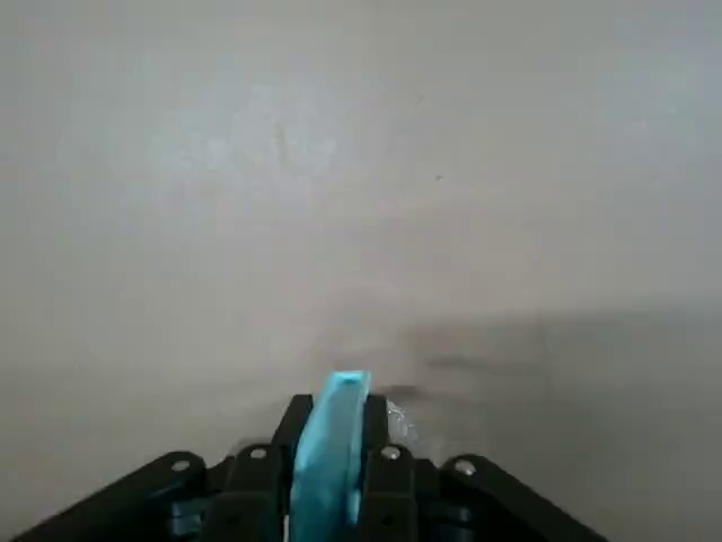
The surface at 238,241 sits 0.303 meters from the camera.
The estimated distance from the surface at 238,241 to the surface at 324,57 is 0.136 meters.
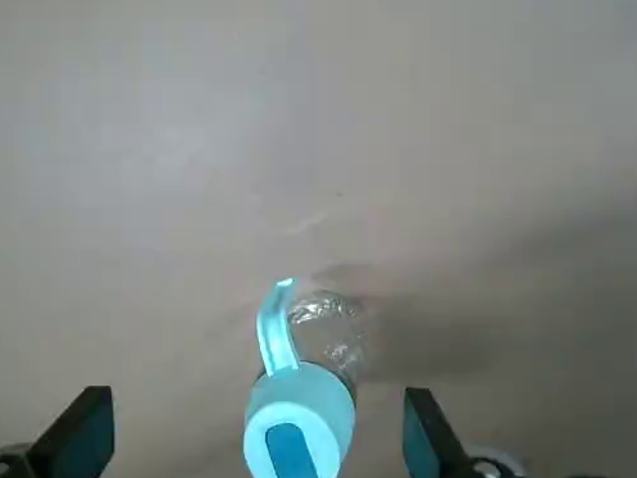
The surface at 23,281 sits 0.480 meters from the camera.
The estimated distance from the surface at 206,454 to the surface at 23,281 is 0.253 meters.
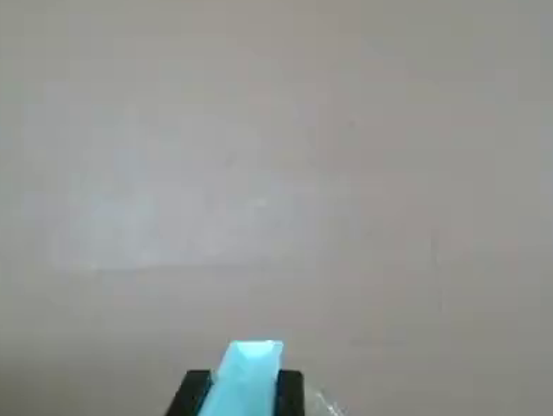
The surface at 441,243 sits 0.437 meters from the camera.
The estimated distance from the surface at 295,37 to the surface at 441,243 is 0.223 meters.
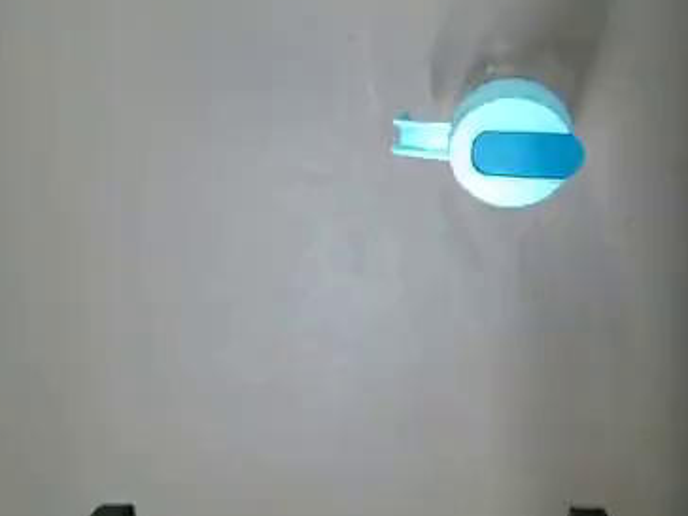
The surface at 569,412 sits 0.586 meters from the camera.
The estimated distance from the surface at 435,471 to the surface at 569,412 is 0.126 meters.
